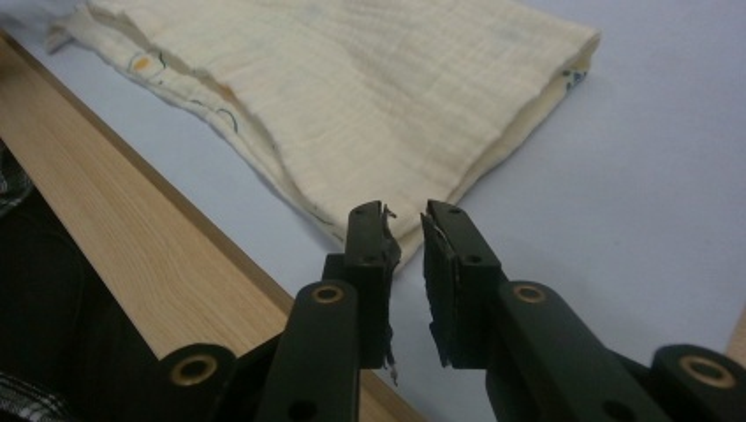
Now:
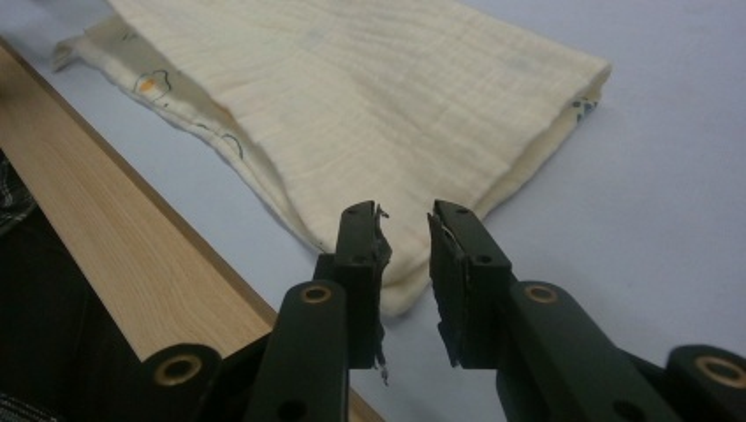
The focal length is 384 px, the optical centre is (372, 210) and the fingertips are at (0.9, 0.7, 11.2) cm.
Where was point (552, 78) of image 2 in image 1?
[541, 47]
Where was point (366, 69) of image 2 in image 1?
[361, 41]
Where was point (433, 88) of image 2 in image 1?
[425, 57]
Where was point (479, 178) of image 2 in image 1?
[471, 144]
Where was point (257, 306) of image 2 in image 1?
[253, 276]
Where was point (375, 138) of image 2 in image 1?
[370, 109]
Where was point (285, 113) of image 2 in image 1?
[283, 86]
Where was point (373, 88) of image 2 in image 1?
[368, 60]
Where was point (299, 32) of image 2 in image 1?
[299, 8]
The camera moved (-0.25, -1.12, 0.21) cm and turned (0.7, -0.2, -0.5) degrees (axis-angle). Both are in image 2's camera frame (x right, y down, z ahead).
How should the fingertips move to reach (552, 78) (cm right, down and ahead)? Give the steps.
Same point in image 1: (541, 47)
Lens distortion: small
Without the rotation = (541, 47) rotated by (-0.7, 0.2, 0.5) degrees = (543, 54)
Shift in y = 54 − 78 = -24 px
Pixels from centre = 54 − 210 = -156 px
Depth = (focal length × move down − pixels from centre × move ahead) / shift = (384 × (-1.12) − (-156) × 0.21) / (-24) = (-430.08 − (-32.76)) / (-24) = -397.32 / (-24) = 16.6 cm
Right of the camera = (x − centre x) × depth / focal length = (552 − 372) × 16.6 / 384 = 7.8 cm
Down from the camera = (y − centre y) × depth / focal length = (78 − 210) × 16.6 / 384 = -5.7 cm
From the fingertips = (right, down, depth) − fingertips = (7.8, -5.7, 16.6) − (0.9, 0.7, 11.2) = (6.9, -6.4, 5.4) cm
Between the fingers? no
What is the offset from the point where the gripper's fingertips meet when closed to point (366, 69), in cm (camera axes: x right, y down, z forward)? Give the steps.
Same point in image 1: (361, 41)
Lens distortion: small
Without the rotation = (361, 41) rotated by (-0.7, 0.2, 0.5) degrees = (364, 47)
Shift in y = 47 − 69 = -22 px
Pixels from centre = 47 − 210 = -163 px
Depth = (focal length × move down − pixels from centre × move ahead) / shift = (384 × (-1.12) − (-163) × 0.21) / (-22) = (-430.08 − (-34.23)) / (-22) = -395.85 / (-22) = 18.0 cm
Right of the camera = (x − centre x) × depth / focal length = (366 − 372) × 18.0 / 384 = -0.3 cm
Down from the camera = (y − centre y) × depth / focal length = (69 − 210) × 18.0 / 384 = -6.6 cm
From the fingertips = (right, down, depth) − fingertips = (-0.3, -6.6, 18.0) − (0.9, 0.7, 11.2) = (-1.2, -7.3, 6.8) cm
Between the fingers? no
